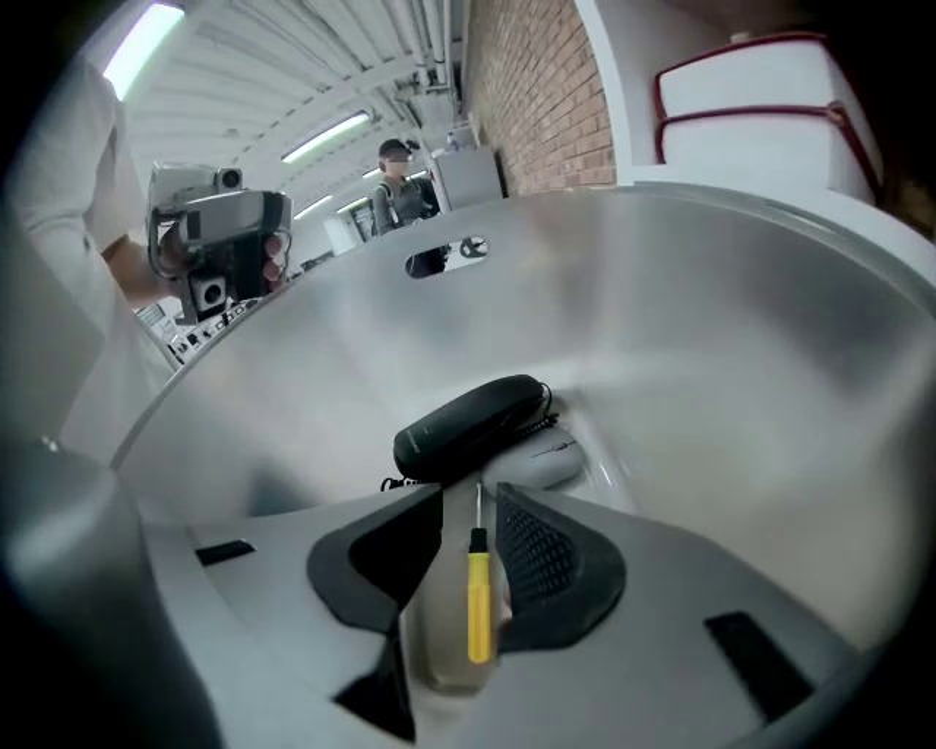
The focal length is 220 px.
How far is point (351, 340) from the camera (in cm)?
21.2
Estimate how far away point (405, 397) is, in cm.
27.1
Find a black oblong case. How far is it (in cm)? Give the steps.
Pixel: (468, 423)
Endpoints: (455, 399), (490, 458)
Size in pixels = sqrt((490 - 455)^2 + (458 - 399)^2) = 69 px
True size ≈ 7.6 cm
Depth = focal length * true size / size in pixels = 220 * 7.6 / 69 = 24.2 cm
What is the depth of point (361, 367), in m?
0.228
